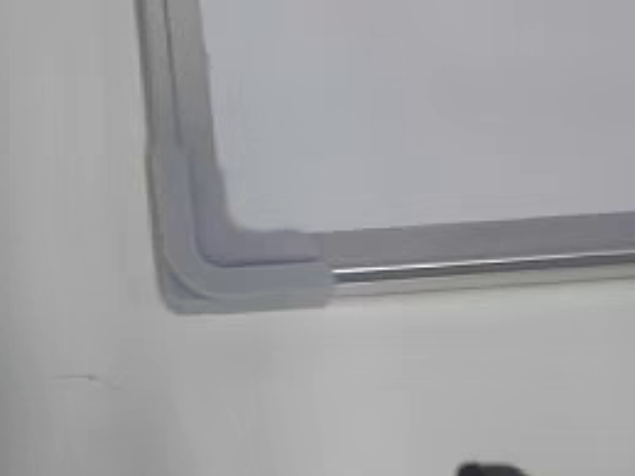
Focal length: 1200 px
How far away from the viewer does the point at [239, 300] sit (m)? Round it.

About 0.34 m from the camera.

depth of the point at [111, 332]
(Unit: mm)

About 336 mm from the camera.

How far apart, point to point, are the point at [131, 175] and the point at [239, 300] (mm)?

Close to 50 mm.

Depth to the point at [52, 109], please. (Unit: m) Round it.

Somewhere near 0.35 m.

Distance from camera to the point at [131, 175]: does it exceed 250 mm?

yes

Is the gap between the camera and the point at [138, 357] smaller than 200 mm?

no

